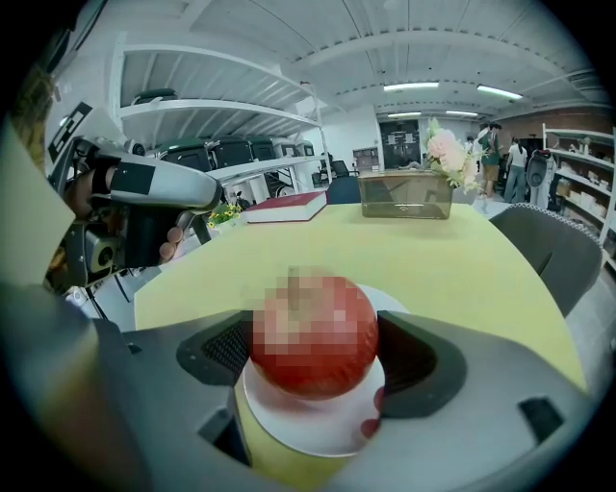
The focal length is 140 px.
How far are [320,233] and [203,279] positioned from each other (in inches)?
10.65

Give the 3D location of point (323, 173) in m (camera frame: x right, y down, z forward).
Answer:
(0.467, -2.613, 5.261)

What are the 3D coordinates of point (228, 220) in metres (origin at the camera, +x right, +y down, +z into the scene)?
(-0.504, -0.127, 0.807)

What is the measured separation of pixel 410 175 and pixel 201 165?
3.085 feet

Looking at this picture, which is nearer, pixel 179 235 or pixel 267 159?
pixel 179 235

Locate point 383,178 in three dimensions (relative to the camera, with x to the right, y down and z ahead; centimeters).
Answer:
(15.5, -13.7, 28.1)

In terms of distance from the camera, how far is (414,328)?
5.3cm

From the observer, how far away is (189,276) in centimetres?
27.8

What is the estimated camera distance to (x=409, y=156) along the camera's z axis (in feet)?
14.31

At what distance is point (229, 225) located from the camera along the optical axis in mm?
818

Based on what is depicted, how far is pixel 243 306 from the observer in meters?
0.18

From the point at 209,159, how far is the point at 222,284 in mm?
876

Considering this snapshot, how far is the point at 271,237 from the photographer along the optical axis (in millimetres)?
362

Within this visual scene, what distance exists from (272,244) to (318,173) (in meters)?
5.62

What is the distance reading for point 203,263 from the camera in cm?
31.7

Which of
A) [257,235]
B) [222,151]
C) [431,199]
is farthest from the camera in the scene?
[222,151]

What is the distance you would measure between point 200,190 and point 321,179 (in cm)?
581.1

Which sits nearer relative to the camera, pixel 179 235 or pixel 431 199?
pixel 179 235

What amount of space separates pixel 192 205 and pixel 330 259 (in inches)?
7.77

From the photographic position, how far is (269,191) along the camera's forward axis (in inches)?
162.02

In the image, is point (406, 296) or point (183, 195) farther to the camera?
point (406, 296)

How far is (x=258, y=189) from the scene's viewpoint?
379.7cm

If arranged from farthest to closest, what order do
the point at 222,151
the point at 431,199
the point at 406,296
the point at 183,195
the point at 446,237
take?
1. the point at 222,151
2. the point at 431,199
3. the point at 446,237
4. the point at 406,296
5. the point at 183,195
